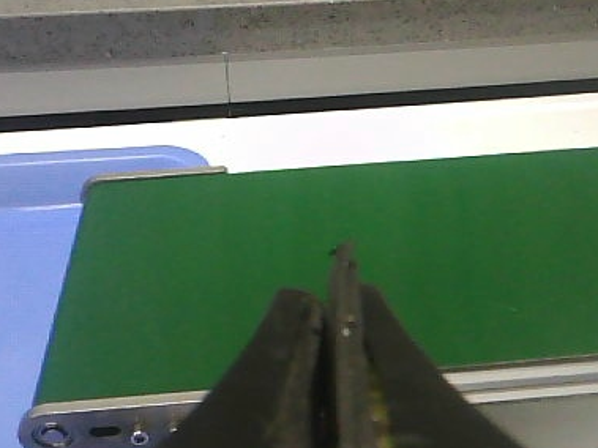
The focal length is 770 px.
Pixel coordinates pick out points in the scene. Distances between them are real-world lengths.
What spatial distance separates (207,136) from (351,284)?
49.1 centimetres

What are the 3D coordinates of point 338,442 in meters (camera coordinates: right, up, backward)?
(0.004, -0.024, -0.088)

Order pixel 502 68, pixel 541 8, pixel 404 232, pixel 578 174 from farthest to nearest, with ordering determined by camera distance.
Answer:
pixel 502 68, pixel 541 8, pixel 578 174, pixel 404 232

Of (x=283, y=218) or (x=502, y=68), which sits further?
(x=502, y=68)

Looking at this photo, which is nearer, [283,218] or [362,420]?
[362,420]

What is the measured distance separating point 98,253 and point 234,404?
317 millimetres

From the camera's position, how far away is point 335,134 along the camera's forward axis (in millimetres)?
587

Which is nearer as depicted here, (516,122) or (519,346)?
(519,346)

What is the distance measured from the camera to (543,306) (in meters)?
0.35

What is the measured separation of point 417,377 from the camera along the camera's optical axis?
88 millimetres

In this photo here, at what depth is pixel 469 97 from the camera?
623mm

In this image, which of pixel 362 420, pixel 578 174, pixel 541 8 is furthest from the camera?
pixel 541 8

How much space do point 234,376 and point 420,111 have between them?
1.769 feet

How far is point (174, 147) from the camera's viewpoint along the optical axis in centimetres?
52.7

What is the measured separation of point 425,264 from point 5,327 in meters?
0.23

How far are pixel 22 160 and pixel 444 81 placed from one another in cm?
32.2

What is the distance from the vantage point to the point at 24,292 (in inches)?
18.03

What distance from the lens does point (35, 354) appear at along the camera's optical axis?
1.384 ft

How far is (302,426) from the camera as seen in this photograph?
3.47 inches

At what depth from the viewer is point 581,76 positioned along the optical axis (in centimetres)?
62.0

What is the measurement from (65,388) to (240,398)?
0.26 metres

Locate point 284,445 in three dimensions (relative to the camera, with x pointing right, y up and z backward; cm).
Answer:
(-0.1, -2.1, -7.8)

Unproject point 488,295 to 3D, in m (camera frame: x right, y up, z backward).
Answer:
(0.086, -0.033, -0.354)
